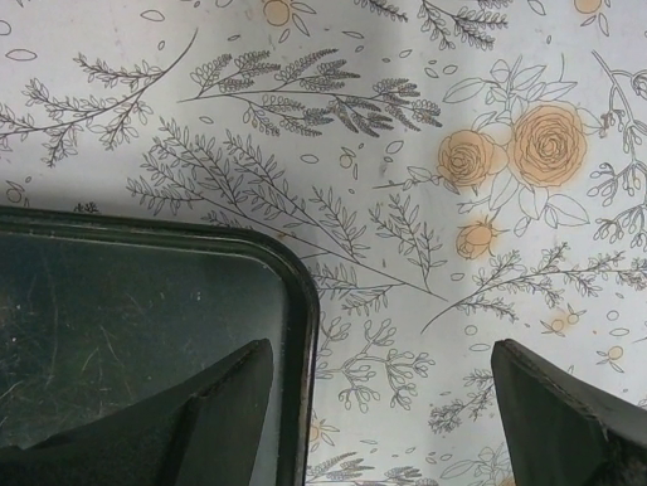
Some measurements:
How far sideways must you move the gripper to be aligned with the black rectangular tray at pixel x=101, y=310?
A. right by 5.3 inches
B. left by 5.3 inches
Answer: B
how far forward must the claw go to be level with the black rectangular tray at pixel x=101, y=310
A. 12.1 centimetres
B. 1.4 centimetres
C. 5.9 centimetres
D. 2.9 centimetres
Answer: C
